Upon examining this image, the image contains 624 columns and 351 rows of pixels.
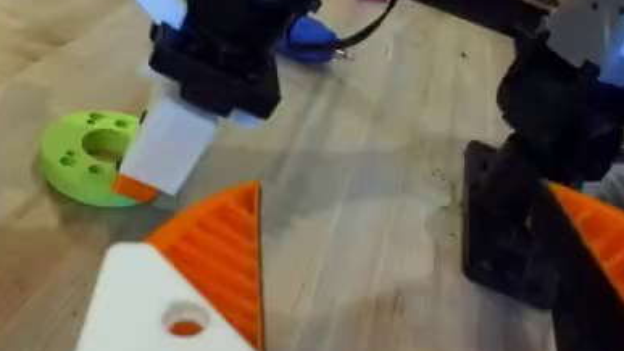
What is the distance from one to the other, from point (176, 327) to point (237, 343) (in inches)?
0.53

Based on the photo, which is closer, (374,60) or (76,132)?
(76,132)

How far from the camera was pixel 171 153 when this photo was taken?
0.31 metres

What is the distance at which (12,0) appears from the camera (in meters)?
0.55

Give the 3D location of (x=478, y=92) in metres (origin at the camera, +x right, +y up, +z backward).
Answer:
(0.200, 0.101, -0.737)

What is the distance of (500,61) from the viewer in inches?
33.36

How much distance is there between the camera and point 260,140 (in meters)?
0.50

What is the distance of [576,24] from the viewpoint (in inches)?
16.75

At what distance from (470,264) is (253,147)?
0.632 feet

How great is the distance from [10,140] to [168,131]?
6.62 inches

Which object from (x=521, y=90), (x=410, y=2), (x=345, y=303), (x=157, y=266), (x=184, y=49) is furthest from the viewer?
(x=410, y=2)

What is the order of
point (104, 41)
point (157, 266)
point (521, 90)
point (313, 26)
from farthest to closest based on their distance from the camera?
point (313, 26) → point (104, 41) → point (521, 90) → point (157, 266)

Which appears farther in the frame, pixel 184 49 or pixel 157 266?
pixel 184 49

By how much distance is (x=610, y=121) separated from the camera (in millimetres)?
424

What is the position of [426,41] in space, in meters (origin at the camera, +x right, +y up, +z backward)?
(0.154, 0.184, -0.820)

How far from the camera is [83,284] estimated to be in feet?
1.07

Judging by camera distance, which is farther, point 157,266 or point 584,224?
point 584,224

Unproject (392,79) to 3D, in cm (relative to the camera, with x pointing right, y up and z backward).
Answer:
(9.1, 11.0, -68.5)

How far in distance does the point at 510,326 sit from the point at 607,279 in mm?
304

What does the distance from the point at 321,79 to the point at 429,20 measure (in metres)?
0.34

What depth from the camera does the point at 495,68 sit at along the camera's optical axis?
825 millimetres

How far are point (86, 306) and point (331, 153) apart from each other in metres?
0.27

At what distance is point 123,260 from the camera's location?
0.12 meters
